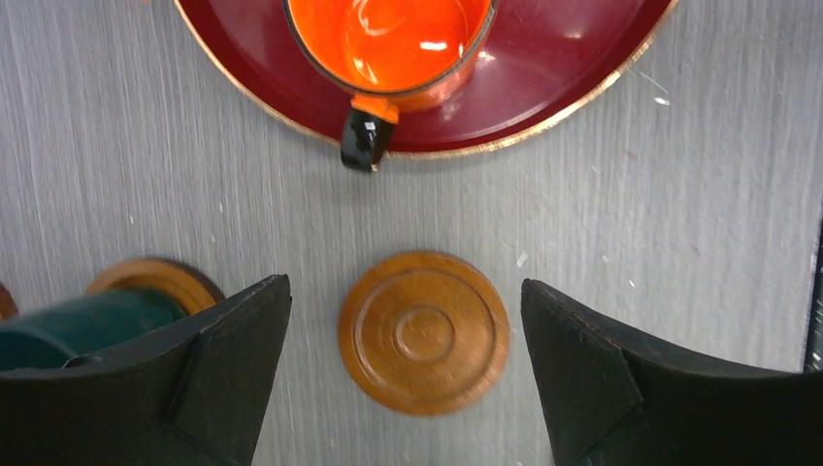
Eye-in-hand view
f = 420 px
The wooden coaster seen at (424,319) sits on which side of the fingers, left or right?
right

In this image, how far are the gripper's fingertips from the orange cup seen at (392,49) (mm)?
161

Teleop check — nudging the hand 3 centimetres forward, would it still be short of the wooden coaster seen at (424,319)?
Yes.

